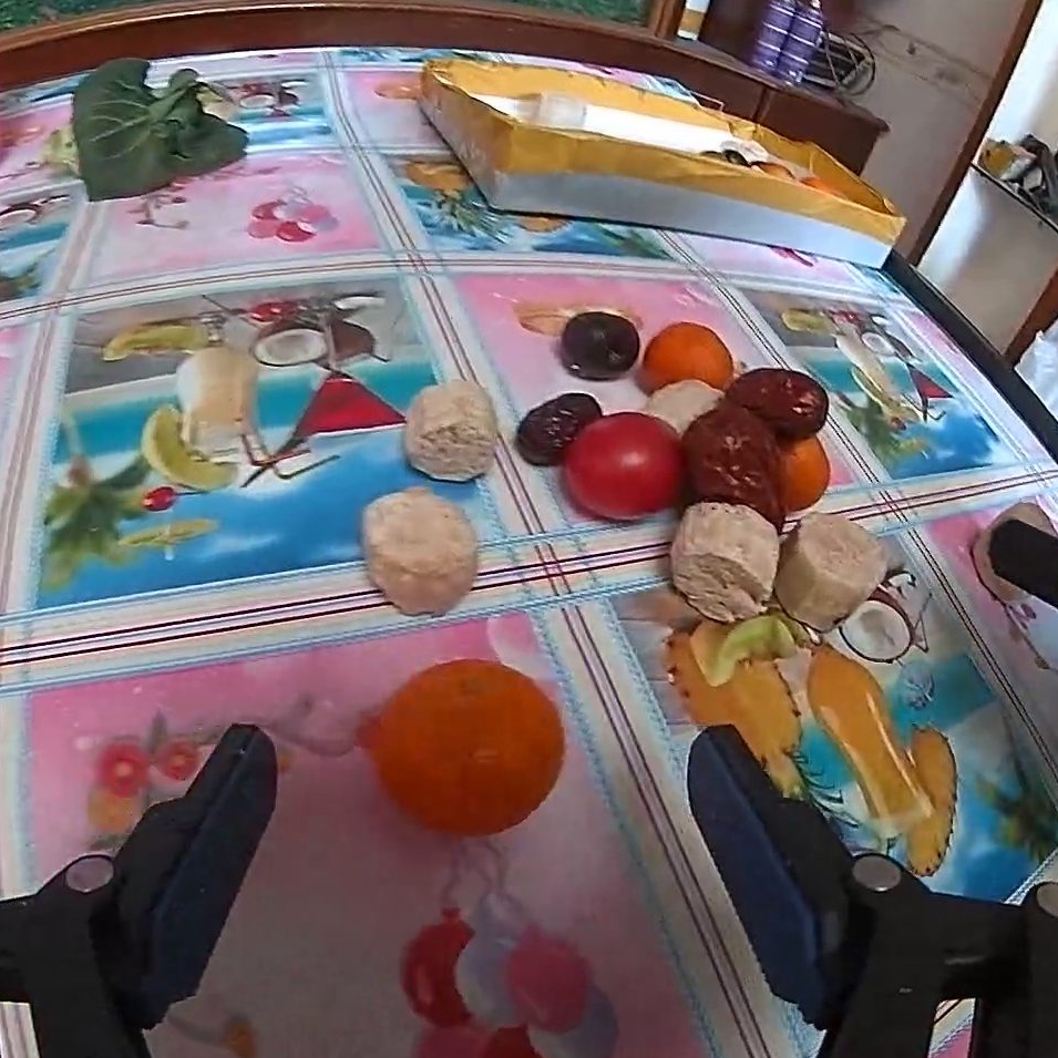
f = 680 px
On a crowded shelf, which would be harder to squeeze into a gap, the orange at x=468, y=748 or the green leaf?
a) the green leaf b) the orange
=> a
The arm must reach the green leaf, starting from the dark plum; which direction across the image is that, right or left?
a) right b) left
=> b
Which direction, right or left from the camera's perspective, does the green leaf travel if someone pushes it directly away from the orange at x=468, y=748?
a) right b) left
=> b
Consider two claims. First: the tomato at x=623, y=465 is farther from the lens than the orange at x=468, y=748. Second: the orange at x=468, y=748 is farther from the lens than the tomato at x=623, y=465. Which one is wrong, the second claim or the first claim?
a) the first claim b) the second claim
=> b
If both were moved onto an empty tray, which would take up less of its surface, the green leaf or the orange at x=468, y=748?
a) the orange b) the green leaf
=> a
Using a depth slice that isolates whichever of the green leaf and the tomato at x=623, y=465 is nearer, would the slice contain the tomato at x=623, y=465?
a) no b) yes
=> b
